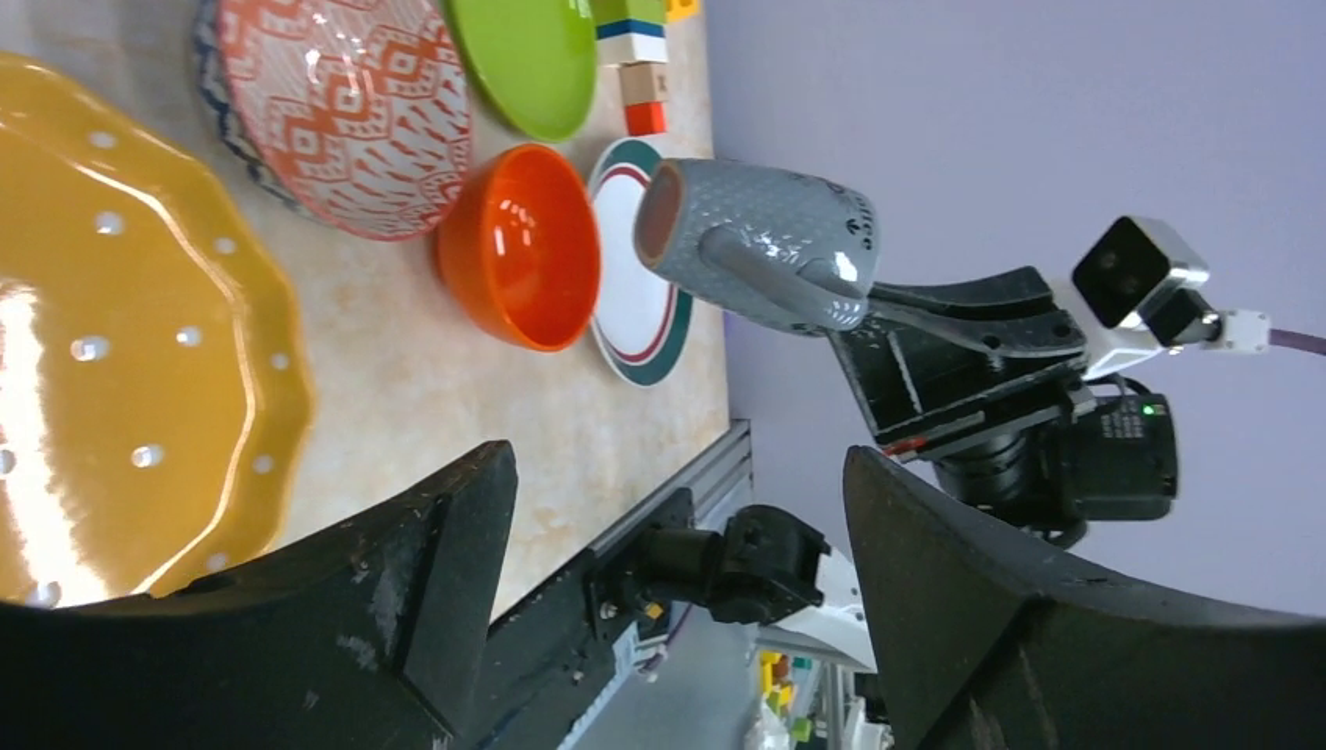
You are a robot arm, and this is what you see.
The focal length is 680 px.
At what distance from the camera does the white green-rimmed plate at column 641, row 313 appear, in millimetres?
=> 581 millimetres, roughly.
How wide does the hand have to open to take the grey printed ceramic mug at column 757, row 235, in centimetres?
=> Around 6.0 centimetres across.
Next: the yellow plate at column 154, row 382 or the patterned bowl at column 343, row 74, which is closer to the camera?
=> Closer: the yellow plate
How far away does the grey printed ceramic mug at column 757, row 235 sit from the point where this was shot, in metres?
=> Estimated at 0.256 metres.
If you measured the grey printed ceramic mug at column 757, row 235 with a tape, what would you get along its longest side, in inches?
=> I make the grey printed ceramic mug at column 757, row 235 about 3.9 inches.
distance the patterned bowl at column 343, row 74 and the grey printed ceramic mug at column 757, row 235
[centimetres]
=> Looks like 19.9 centimetres.
